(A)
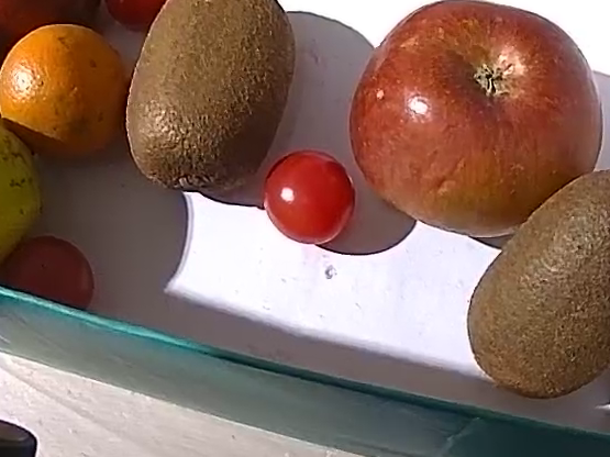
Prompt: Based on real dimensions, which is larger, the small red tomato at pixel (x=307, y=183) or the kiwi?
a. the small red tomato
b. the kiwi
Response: b. the kiwi

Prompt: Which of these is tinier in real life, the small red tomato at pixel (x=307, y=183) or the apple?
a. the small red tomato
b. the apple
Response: a. the small red tomato

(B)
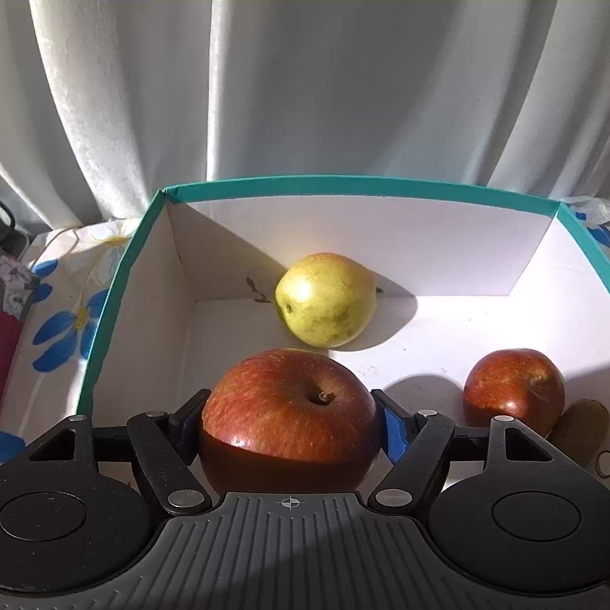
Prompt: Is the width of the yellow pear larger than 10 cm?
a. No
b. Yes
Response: a. No

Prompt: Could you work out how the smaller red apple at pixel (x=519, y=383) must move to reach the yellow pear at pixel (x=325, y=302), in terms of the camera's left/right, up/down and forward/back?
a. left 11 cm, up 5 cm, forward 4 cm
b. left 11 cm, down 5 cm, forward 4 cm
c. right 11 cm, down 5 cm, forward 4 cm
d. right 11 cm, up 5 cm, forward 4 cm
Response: a. left 11 cm, up 5 cm, forward 4 cm

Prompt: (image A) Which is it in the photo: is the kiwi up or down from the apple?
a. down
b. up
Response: a. down

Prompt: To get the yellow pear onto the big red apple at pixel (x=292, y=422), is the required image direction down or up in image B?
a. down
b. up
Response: a. down

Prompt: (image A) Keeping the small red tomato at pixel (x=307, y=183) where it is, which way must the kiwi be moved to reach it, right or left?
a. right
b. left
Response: b. left

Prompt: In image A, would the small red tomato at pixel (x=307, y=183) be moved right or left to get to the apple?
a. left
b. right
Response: b. right

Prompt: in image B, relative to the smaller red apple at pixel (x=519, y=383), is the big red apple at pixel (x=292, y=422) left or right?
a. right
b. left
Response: b. left

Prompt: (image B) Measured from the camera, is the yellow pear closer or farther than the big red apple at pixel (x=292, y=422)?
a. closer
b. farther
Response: b. farther

